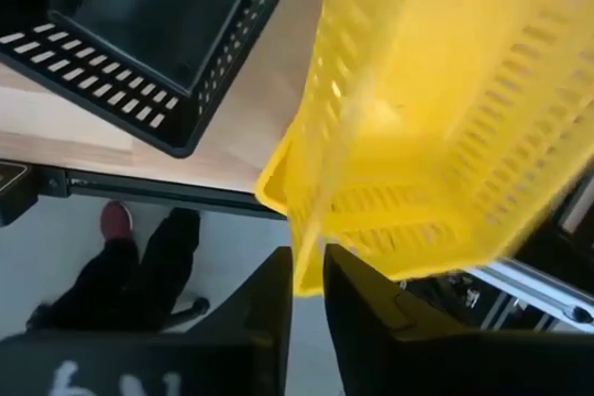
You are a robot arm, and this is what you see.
By how much should the gripper move forward to bring its tips level with the basket near (x=446, y=132)? I need it in inches.
Answer: 4.7 inches
